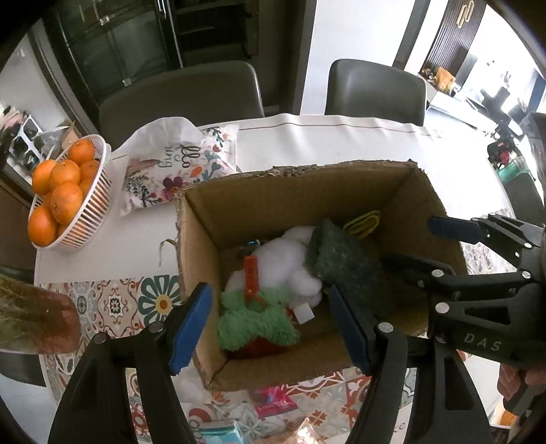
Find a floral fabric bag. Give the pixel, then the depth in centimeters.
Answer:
(177, 167), 27.3 centimeters

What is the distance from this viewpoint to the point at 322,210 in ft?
0.743

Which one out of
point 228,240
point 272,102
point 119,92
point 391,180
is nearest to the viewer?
point 391,180

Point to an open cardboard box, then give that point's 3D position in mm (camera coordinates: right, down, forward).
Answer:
(403,191), at (154, -47, 205)

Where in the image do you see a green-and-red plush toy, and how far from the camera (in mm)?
(258, 324), 173 mm

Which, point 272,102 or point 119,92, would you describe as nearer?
point 119,92

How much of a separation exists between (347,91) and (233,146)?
13.00 inches

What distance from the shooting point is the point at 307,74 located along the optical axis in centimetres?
99.6

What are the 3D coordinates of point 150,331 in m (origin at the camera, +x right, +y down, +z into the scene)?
(-0.050, 0.041, 0.070)

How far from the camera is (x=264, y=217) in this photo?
0.714 feet

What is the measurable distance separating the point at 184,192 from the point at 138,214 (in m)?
0.222

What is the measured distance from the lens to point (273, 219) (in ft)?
0.738

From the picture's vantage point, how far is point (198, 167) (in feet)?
0.905

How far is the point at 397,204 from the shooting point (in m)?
0.222

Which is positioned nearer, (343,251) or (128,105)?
(343,251)

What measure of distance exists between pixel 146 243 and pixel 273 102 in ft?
5.103

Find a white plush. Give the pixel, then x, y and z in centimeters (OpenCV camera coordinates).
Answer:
(290, 263), at (2.1, 3.3, 21.6)

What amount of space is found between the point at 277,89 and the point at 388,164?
5.004ft

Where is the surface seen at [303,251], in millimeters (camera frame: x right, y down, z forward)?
(36, 22, 228)

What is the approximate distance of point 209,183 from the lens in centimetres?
15.4

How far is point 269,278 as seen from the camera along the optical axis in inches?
8.29
